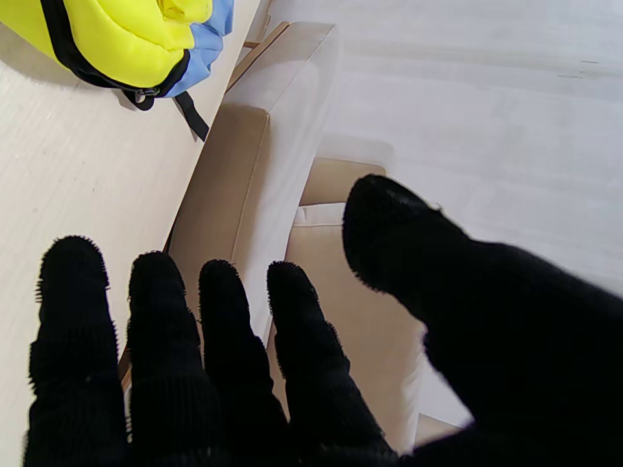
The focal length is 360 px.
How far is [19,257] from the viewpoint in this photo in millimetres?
232

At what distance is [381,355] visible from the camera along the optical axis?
0.493 meters

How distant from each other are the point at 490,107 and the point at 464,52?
13.4cm

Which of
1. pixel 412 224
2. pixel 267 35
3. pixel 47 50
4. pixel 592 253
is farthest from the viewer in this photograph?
pixel 267 35

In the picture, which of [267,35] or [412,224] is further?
[267,35]

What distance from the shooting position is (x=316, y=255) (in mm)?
534

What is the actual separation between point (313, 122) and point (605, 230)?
0.434m

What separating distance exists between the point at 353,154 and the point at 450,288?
1.735 feet

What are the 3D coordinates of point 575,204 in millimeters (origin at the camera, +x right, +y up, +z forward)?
(355, 39, 504)

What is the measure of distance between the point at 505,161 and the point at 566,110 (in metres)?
0.138

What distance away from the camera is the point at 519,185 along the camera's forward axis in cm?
52.4

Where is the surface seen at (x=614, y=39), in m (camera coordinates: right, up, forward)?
(0.509, 0.326, 0.626)

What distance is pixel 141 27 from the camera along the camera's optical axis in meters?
0.211

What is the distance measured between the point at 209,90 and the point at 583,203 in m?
0.527

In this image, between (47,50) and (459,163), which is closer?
(47,50)

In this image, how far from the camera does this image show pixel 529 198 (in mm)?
514

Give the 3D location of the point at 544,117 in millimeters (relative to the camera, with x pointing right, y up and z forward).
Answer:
(356, 179, 569)

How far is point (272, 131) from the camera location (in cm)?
57.7

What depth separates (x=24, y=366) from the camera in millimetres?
255

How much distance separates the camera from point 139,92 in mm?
298

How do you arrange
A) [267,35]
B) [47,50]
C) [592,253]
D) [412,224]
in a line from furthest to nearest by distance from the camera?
[267,35]
[592,253]
[47,50]
[412,224]

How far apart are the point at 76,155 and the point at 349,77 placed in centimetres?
50.7

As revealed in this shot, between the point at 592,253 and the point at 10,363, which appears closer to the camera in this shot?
the point at 10,363
